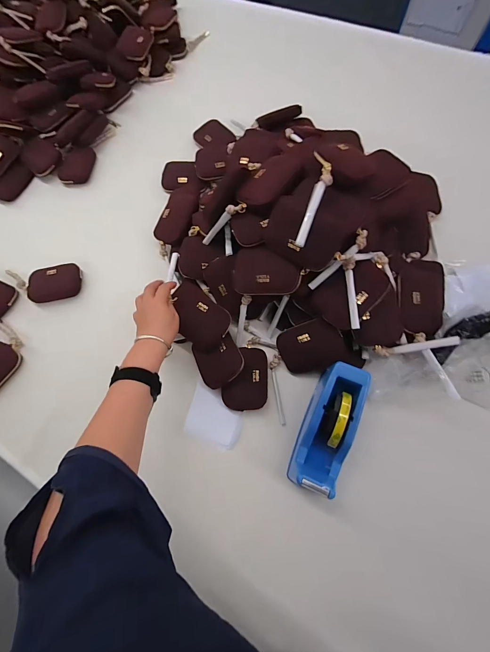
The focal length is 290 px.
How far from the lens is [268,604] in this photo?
442 mm

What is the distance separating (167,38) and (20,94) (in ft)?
1.54

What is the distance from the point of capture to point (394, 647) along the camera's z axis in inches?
17.03

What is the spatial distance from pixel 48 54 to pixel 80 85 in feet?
0.36

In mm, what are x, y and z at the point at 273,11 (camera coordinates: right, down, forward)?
(97, -1084, 1002)

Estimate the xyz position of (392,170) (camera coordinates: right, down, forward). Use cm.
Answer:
(27.0, -28.5, 53.2)

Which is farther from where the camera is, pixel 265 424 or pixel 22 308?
pixel 22 308

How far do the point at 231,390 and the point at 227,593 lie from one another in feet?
1.01

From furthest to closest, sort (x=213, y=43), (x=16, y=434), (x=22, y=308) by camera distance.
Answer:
(x=213, y=43) > (x=22, y=308) > (x=16, y=434)

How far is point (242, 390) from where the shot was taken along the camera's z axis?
52.0 cm

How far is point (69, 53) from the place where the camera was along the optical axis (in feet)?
2.69

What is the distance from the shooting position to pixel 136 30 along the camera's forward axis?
858 mm

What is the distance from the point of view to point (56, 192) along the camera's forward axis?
78.8 cm

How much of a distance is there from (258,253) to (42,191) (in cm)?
68.8

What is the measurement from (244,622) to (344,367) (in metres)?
0.41

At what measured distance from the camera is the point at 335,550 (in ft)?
1.56

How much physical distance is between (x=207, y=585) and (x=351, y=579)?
23.0 centimetres

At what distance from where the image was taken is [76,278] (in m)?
0.65

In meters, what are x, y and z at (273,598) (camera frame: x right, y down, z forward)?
(0.044, 0.418, 0.445)

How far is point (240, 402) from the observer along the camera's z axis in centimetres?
51.7

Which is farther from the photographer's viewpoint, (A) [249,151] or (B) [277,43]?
(B) [277,43]

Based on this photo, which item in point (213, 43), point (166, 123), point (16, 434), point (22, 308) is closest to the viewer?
point (16, 434)

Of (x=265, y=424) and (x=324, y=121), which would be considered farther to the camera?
(x=324, y=121)
